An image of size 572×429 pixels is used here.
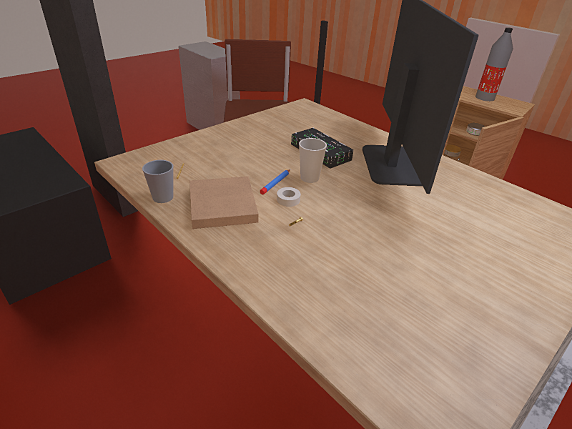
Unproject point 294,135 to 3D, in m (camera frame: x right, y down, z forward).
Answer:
(0.027, -0.238, 1.208)

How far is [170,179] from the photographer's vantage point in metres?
0.93

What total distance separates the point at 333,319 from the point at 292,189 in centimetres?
39.2

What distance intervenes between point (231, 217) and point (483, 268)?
1.780ft

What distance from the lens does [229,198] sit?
37.13 inches

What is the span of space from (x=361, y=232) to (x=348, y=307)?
0.740 feet

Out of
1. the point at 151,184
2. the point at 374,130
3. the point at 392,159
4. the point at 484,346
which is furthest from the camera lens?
the point at 374,130

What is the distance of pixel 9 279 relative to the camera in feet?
5.83

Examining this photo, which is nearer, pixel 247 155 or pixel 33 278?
pixel 247 155

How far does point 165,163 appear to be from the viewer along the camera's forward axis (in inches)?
37.63

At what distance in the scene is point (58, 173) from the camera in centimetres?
190.2

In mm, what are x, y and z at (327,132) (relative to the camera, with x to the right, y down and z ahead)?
(138, -270, 1321)

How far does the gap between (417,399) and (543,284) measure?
0.40 m

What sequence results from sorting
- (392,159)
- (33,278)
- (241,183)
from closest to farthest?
(241,183) < (392,159) < (33,278)

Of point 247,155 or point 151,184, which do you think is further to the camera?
point 247,155

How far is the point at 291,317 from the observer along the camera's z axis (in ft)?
2.30

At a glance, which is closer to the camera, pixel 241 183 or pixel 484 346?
pixel 484 346

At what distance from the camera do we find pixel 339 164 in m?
1.14

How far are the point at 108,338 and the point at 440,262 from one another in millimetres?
1460

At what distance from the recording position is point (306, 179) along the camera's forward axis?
1.06 m

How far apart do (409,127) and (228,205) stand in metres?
0.51

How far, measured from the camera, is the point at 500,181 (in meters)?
1.11

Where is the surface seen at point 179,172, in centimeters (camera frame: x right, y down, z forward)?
(-28.5, -11.1, 106.6)
